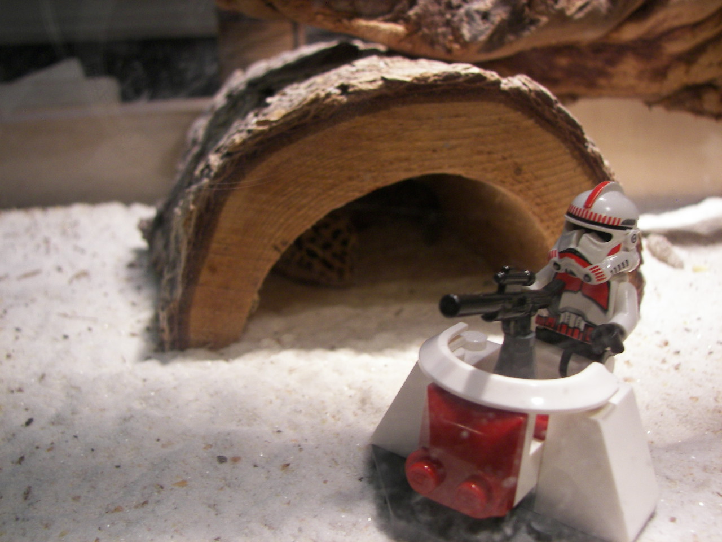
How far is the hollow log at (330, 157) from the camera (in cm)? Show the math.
Edge pixels: (143, 235), (582, 128)
Actual size ≈ 13.3 cm
Apparent size = √((582 − 143)² + (235 − 128)²) = 452 px
Focal length ≈ 750 px
Distance = focal length × actual size / apparent size = 750 × 13.3 / 452 = 22.1 cm
